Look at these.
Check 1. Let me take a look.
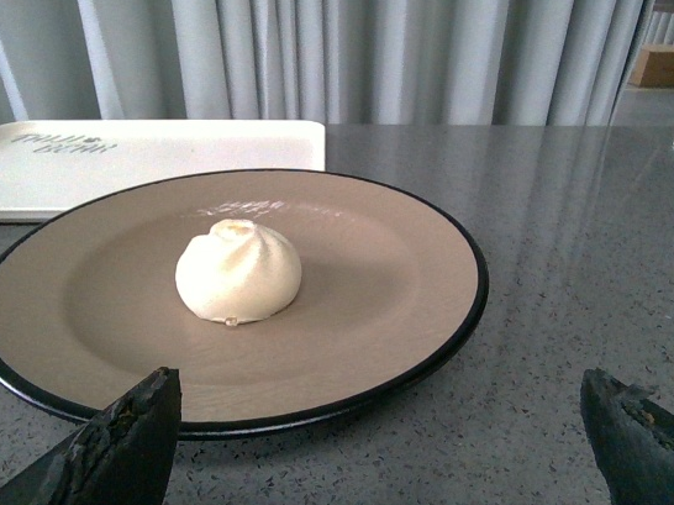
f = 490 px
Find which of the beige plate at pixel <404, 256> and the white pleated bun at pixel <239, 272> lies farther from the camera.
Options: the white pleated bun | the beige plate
the beige plate
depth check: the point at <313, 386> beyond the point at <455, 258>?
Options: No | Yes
No
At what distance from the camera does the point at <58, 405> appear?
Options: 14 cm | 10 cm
14 cm
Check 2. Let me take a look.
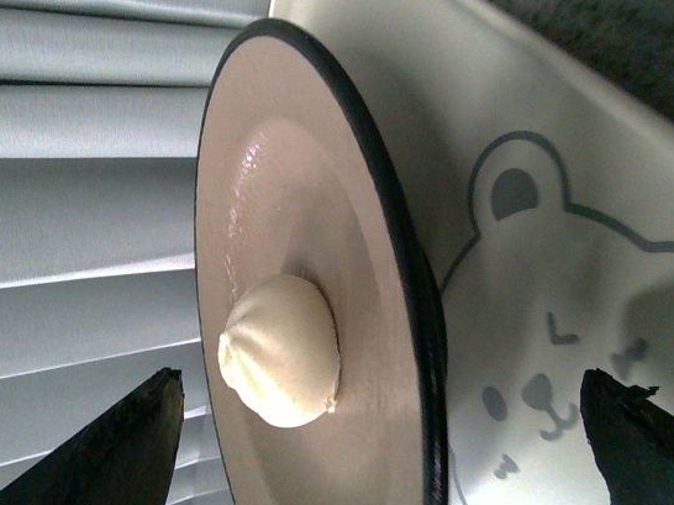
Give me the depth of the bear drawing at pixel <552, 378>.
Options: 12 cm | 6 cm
12 cm
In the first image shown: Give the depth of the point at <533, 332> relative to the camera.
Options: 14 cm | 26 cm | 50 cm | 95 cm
26 cm
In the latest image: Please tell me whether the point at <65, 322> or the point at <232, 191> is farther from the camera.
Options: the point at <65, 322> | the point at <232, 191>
the point at <65, 322>
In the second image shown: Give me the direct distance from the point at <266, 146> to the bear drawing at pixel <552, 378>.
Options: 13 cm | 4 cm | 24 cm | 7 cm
13 cm
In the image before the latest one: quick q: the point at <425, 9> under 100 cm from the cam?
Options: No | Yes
Yes
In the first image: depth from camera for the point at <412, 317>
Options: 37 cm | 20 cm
20 cm
